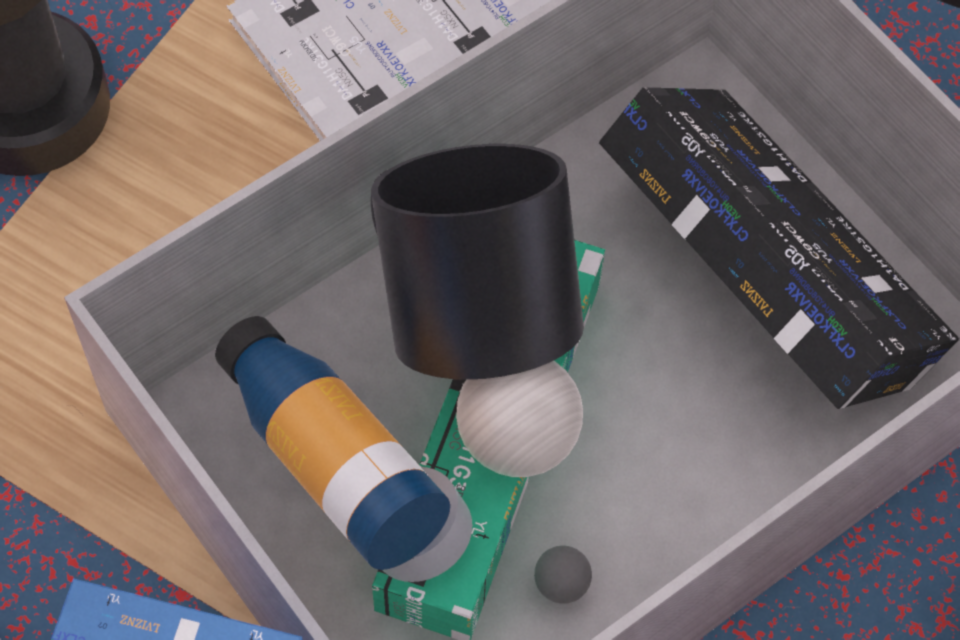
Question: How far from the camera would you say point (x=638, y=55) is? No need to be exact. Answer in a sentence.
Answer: Point (x=638, y=55) sits about 1029 millimetres away.

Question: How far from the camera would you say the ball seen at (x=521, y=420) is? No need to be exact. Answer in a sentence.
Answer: The ball seen at (x=521, y=420) sits about 864 millimetres away.

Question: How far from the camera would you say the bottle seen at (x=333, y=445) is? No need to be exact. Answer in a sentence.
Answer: The bottle seen at (x=333, y=445) sits about 846 millimetres away.

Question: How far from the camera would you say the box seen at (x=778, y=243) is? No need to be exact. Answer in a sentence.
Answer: The box seen at (x=778, y=243) sits about 917 millimetres away.

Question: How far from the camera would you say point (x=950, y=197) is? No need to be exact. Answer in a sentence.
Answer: Point (x=950, y=197) sits about 949 millimetres away.

